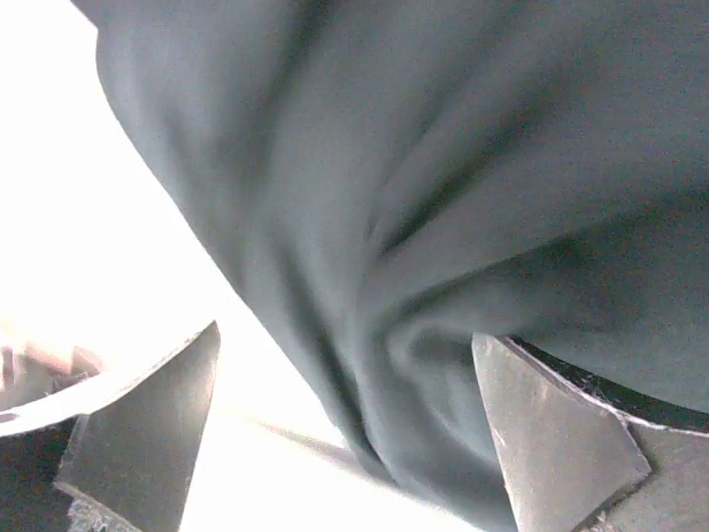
**Question:** how far is the spot at pixel (377,157) from the spot at pixel (515,297) in real life
**Answer:** I'd say 6.1 cm.

**Question:** Please estimate how far the spot at pixel (94,146) lies from the spot at pixel (174,353).
**Answer:** Straight line: 17.0 cm.

**Question:** Need depth of the spot at pixel (208,344) from the camera.
**Answer:** It's 13.6 cm away.

**Question:** Say the depth of the spot at pixel (94,146).
**Answer:** 23.0 cm from the camera.

**Question:** How far back from the spot at pixel (576,384) is the spot at pixel (515,297) along the optical axis?
**Answer:** Looks like 4.2 cm.

**Question:** Which is nearer in depth, the spot at pixel (174,353) or the spot at pixel (377,157)?
**Answer:** The closer one is the spot at pixel (174,353).

